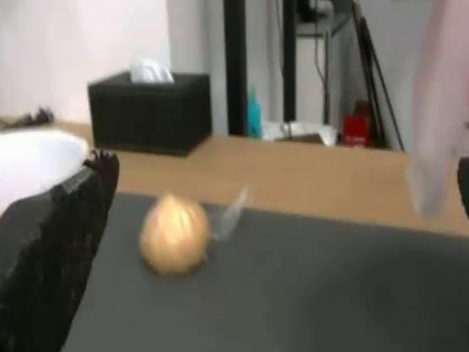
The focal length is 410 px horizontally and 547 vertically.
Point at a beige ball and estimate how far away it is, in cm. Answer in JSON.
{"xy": [175, 244], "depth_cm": 43.7}
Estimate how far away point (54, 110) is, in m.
0.976
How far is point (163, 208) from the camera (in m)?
0.449
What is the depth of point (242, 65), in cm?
95.2
